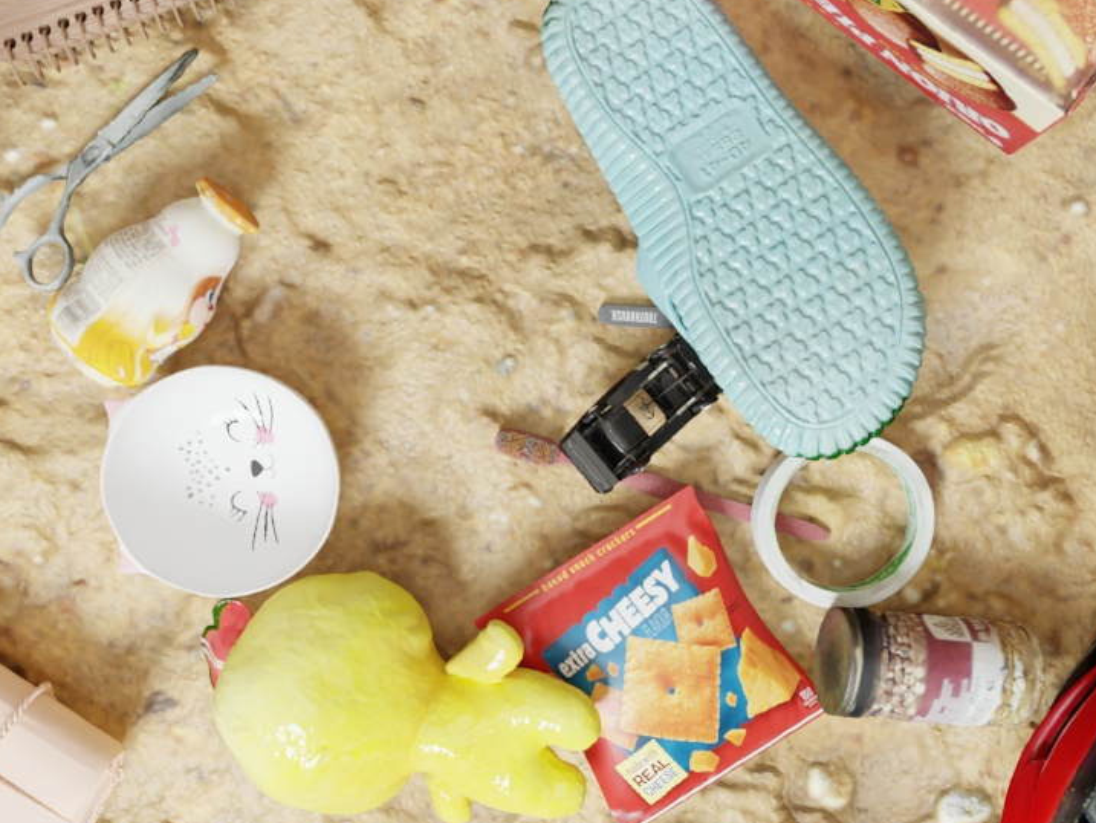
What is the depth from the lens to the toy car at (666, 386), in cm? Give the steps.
Edge pixels: (578, 471), (699, 359)
Physical span parallel to the image plane ~ 8.4 cm
Apparent span = sqrt((699 - 578)**2 + (471 - 359)**2) = 165 px
Focal length ~ 1400 px
Depth = focal length * physical span / apparent span = 1400 * 8.4 / 165 = 71.3 cm
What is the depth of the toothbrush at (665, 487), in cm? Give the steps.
Edge pixels: (495, 439), (830, 536)
Physical span parallel to the image plane ~ 18.2 cm
Apparent span = sqrt((830 - 495)**2 + (536 - 439)**2) = 349 px
Depth = focal length * physical span / apparent span = 1400 * 18.2 / 349 = 73.0 cm
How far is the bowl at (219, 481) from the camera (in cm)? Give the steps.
Edge pixels: (100, 481), (340, 481)
Physical span parallel to the image plane ~ 12.0 cm
Apparent span = 340 - 100 = 240 px
Depth = focal length * physical span / apparent span = 1400 * 12.0 / 240 = 70.0 cm
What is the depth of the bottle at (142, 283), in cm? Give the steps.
Edge pixels: (75, 364), (239, 201)
Physical span parallel to the image plane ~ 11.3 cm
Apparent span = sqrt((239 - 75)**2 + (364 - 201)**2) = 231 px
Depth = focal length * physical span / apparent span = 1400 * 11.3 / 231 = 68.5 cm
